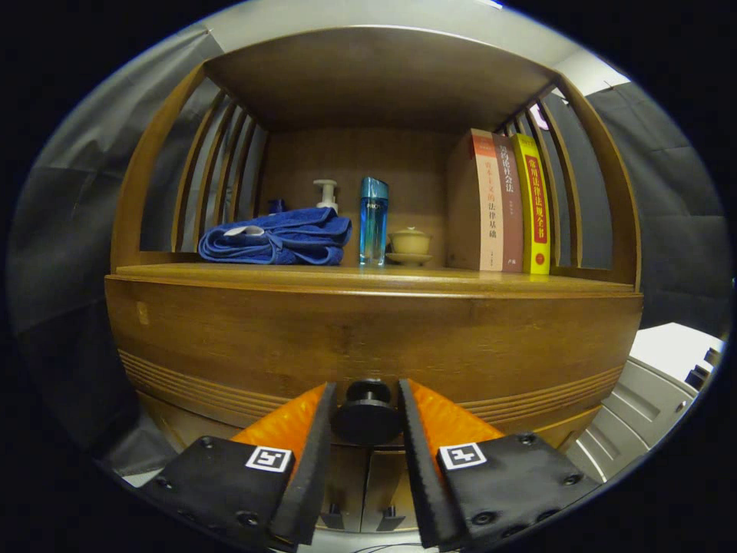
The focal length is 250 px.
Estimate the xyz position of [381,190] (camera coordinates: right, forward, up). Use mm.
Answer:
(25, 453, 189)

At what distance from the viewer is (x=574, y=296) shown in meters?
0.149

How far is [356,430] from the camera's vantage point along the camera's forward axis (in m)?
0.110

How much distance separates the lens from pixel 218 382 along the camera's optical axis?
0.490 ft

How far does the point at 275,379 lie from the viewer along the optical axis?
0.150 m

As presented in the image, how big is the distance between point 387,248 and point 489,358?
0.372 meters

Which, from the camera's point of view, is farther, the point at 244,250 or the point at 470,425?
the point at 244,250

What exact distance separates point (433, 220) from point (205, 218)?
443 millimetres

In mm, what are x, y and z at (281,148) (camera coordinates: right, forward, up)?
(-210, 512, 359)

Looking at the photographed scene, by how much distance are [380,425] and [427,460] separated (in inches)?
2.18

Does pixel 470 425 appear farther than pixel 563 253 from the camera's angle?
No

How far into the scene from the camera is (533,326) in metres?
0.149

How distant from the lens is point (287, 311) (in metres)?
0.151

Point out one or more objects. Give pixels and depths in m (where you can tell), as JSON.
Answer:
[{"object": "white pump bottle", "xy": [326, 193], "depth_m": 0.483}, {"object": "small lidded ceramic cup", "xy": [409, 243], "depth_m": 0.439}, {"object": "round black knob", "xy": [367, 418], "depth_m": 0.111}, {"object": "wooden countertop", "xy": [253, 272]}, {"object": "tall blue bottle", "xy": [374, 221], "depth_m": 0.466}, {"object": "folded blue towel", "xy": [277, 238], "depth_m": 0.263}]

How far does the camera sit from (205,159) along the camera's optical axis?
31.2 cm

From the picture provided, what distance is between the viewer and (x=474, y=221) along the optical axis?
0.372 meters

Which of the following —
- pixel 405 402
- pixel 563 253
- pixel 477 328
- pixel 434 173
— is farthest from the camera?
pixel 434 173

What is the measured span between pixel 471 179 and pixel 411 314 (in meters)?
0.339
